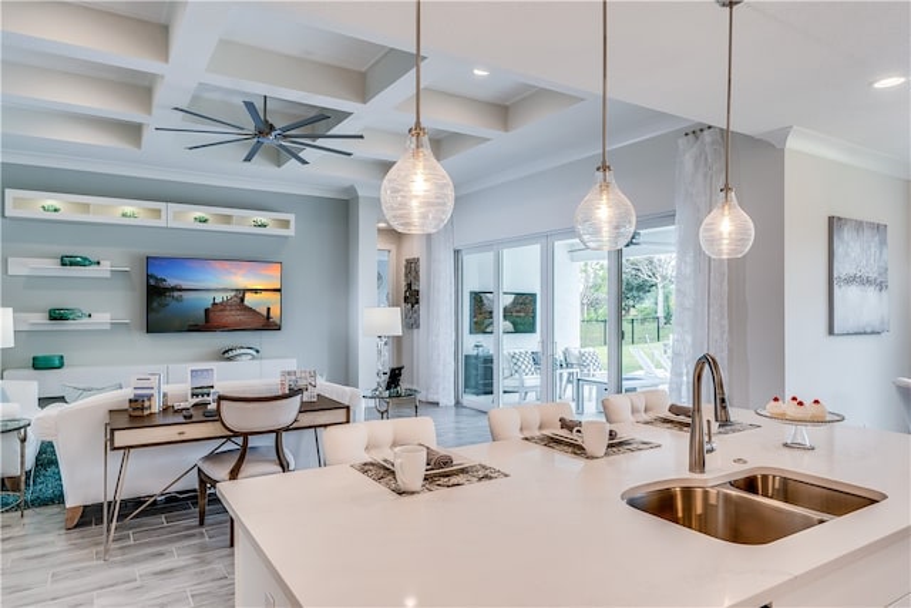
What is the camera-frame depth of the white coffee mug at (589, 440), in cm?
194.8
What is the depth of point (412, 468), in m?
1.56
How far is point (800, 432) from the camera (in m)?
2.16
